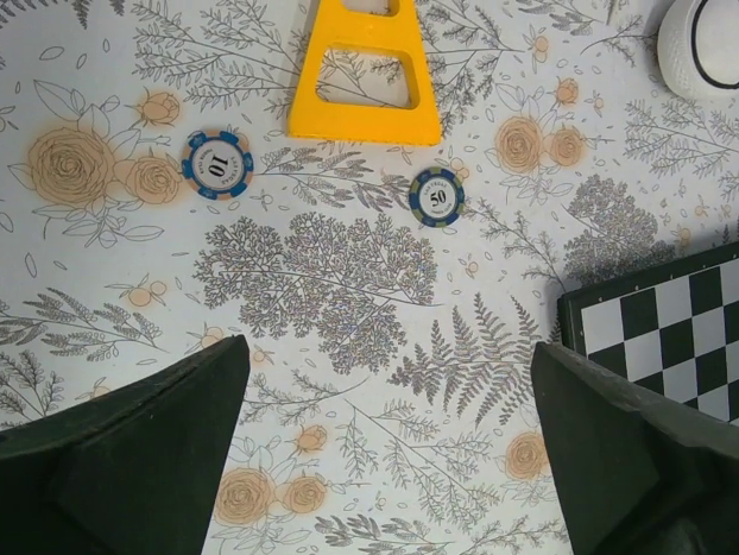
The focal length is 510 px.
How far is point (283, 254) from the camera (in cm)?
31.6
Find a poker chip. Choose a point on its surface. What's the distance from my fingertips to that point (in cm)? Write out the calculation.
Where the fingertips would meet: pixel (388, 355), depth ≈ 14.9 cm
Poker chip: pixel (216, 163), depth ≈ 29.6 cm
Ahead = object depth − fingertip depth = 29.6 − 14.9 = 14.7 cm
Right of the fingertips ≈ -10.2 cm
Down from the fingertips ≈ -9.3 cm
Total distance = √(ahead² + right² + down²) = √(14.7² + (-10.2)² + (-9.3)²) = 20.2 cm
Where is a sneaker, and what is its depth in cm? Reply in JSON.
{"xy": [731, 41], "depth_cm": 36.4}
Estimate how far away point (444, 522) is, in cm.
38.4
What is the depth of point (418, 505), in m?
0.37
